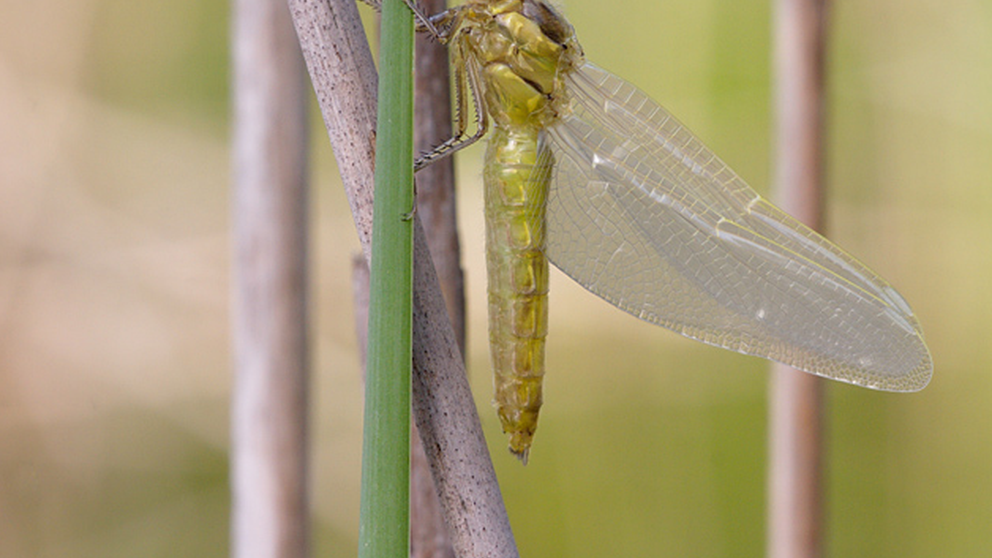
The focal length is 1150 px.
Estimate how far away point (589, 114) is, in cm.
10.4
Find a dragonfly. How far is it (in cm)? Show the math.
Location: (631, 203)
Edge pixels: (408, 3), (920, 388)
Apparent size = sqrt((920 - 408)^2 + (388 - 3)^2) = 641 px
Physical size ≈ 5.5 cm
Distance = focal length * physical size / apparent size = 1150 * 5.5 / 641 = 9.9 cm
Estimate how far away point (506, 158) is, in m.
0.096
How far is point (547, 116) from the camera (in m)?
0.102
